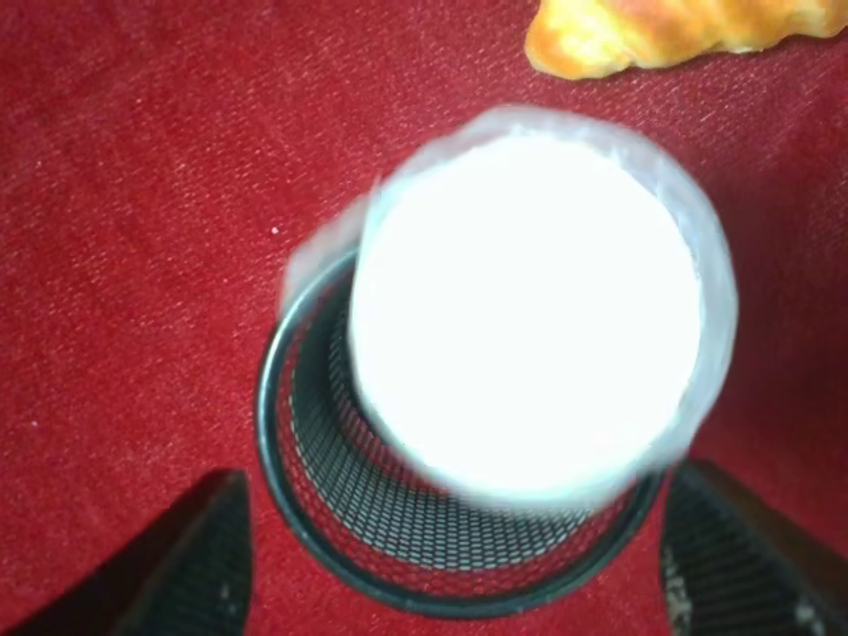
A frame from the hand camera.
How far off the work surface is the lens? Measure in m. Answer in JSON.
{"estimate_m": 0.261}
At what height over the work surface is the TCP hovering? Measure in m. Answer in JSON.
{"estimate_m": 0.143}
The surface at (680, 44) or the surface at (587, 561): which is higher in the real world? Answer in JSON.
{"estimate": "surface at (587, 561)"}
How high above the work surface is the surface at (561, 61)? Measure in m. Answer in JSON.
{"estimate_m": 0.016}
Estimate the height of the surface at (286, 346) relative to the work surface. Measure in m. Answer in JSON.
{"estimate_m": 0.096}
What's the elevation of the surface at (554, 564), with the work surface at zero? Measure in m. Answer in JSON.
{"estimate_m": 0.086}
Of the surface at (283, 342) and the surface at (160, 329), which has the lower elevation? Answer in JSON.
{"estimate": "surface at (160, 329)"}
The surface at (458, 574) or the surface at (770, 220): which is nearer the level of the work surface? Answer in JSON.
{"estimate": "surface at (770, 220)"}
